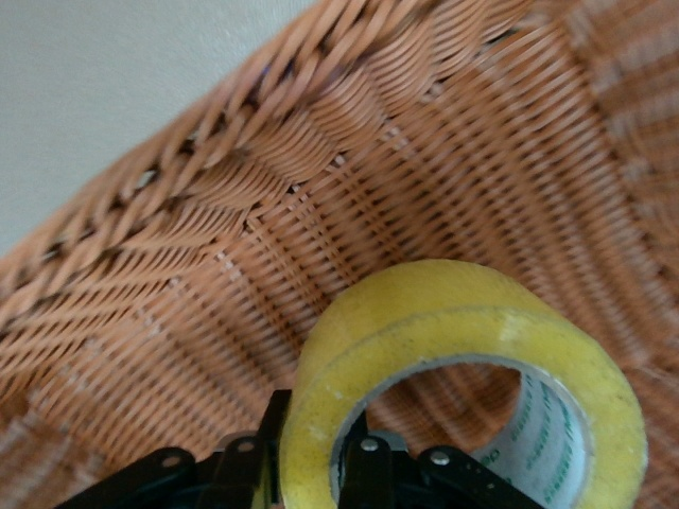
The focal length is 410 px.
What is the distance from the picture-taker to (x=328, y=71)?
0.10 metres

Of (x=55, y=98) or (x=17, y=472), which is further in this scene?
(x=17, y=472)

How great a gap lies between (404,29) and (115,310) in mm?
145

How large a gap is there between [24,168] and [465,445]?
233 mm

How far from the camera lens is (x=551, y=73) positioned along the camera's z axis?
151 millimetres

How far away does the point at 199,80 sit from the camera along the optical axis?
0.15 m

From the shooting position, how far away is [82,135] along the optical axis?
15.2 centimetres

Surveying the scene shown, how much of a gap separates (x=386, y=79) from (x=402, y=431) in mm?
165

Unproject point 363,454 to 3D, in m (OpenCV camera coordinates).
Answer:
(0.006, 0.054, 0.113)

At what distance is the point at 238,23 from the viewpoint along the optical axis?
14.3cm

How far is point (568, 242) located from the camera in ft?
0.58

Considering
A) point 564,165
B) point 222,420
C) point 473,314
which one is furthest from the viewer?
point 222,420

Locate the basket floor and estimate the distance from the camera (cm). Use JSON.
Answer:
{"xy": [266, 212], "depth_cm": 16.2}

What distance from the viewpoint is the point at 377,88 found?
0.12 m

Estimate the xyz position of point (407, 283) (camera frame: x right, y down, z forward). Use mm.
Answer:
(20, 8, 127)

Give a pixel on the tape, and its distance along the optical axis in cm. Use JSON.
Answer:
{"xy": [456, 319], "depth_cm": 10.6}

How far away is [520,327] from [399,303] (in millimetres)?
32

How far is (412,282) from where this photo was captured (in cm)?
12.6

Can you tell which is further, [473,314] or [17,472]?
[17,472]
